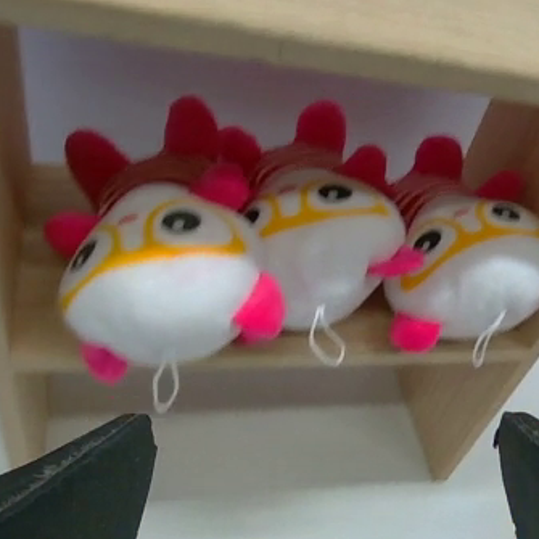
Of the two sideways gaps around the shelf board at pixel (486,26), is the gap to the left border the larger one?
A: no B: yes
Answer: B
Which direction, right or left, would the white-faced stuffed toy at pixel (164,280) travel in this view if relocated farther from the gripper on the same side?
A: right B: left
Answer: B
